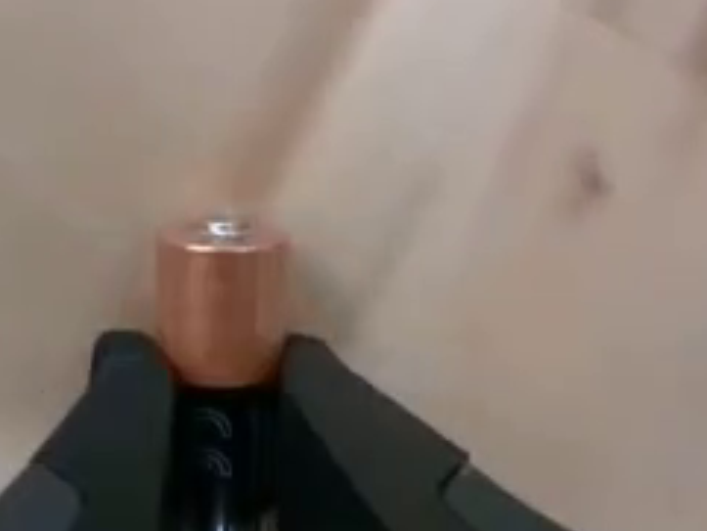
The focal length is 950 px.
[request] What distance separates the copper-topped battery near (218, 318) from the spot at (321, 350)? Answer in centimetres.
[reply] around 1.5 cm
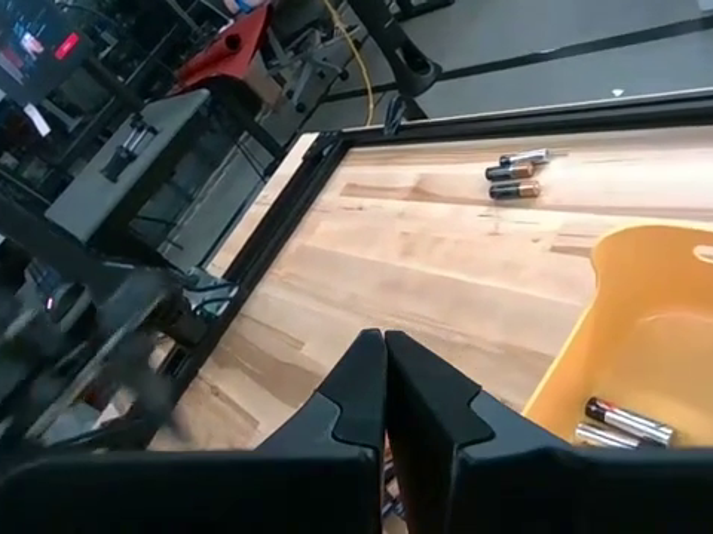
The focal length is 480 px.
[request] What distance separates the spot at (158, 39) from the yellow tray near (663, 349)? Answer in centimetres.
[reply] around 383.0 cm
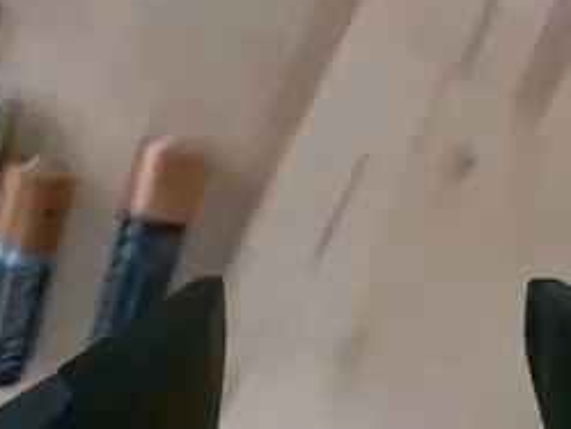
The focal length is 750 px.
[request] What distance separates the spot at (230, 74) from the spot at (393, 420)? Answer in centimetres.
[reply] around 8.0 cm
